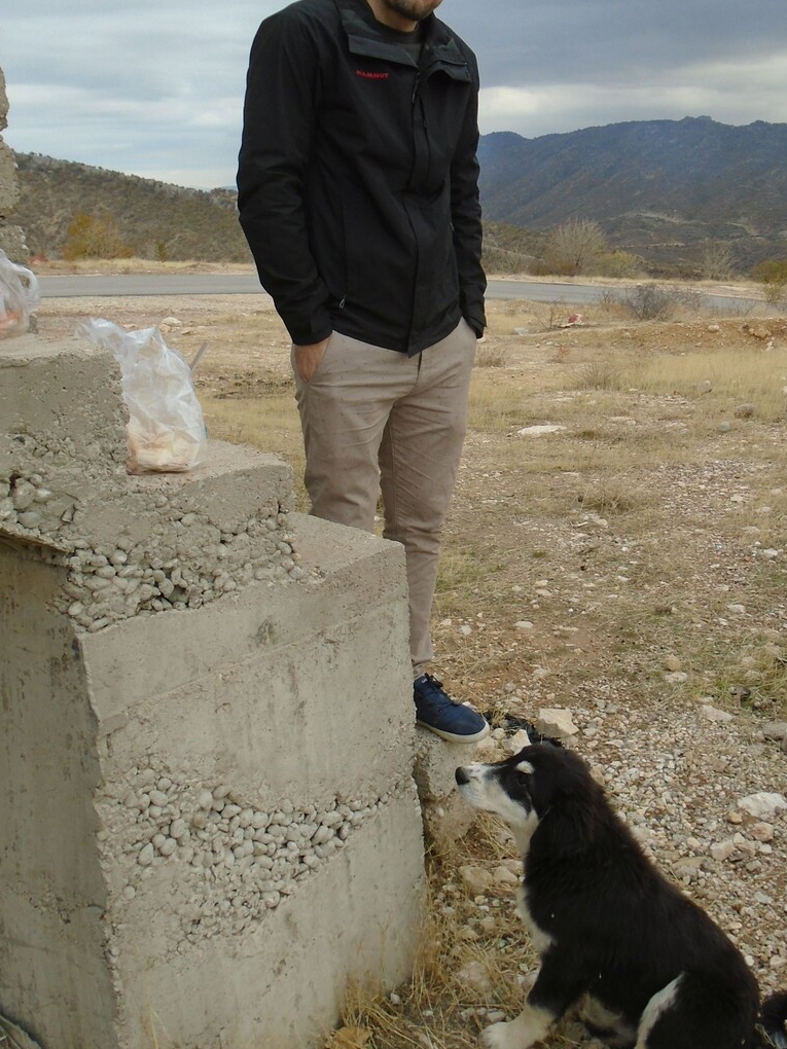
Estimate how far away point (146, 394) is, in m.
2.119
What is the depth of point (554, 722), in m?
3.744
